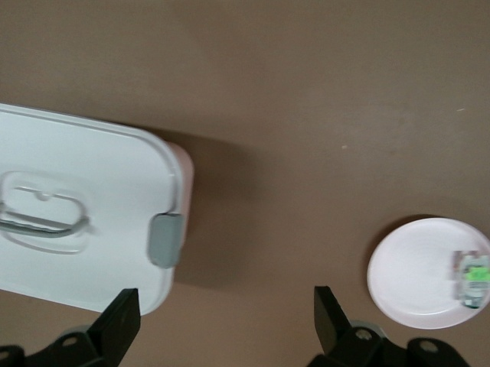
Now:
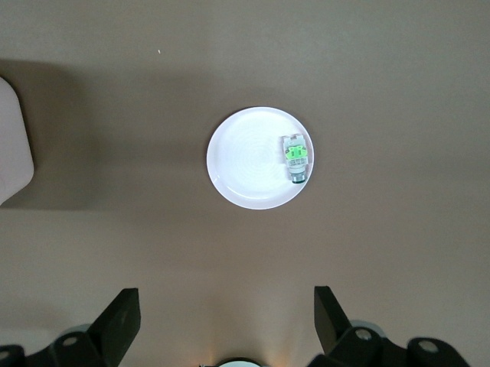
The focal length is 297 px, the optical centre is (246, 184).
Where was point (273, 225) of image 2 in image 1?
hidden
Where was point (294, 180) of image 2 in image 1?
[466, 303]
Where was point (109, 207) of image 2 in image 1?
[244, 293]
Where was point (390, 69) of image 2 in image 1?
out of view
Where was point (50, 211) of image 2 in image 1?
[180, 285]
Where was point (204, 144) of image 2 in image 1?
[368, 248]
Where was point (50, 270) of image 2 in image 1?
[158, 347]
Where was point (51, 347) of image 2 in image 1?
on the gripper
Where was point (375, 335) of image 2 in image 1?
on the gripper
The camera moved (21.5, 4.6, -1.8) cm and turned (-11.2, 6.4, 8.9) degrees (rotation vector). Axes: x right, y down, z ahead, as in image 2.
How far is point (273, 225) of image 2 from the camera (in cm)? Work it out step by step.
Match in image 1: hidden, so can't triangulate
Depth ~ 57.7 cm
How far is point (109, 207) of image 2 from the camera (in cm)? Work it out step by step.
Match in image 1: (244, 293)
Lens distortion: small
Without the rotation = (244, 293) rotated by (11.2, -6.4, -8.9) degrees = (223, 233)
Disparity in x = 223 - 109 = 114 px
Pixels from centre = 223 - 246 = -23 px
Depth = (focal length * move right - pixels from centre * move ahead) / disparity = (297 * 21.5 - (-23) * (-1.8)) / 114 = (6385.5 - 41.4) / 114 = 6344.1 / 114 = 55.7 cm
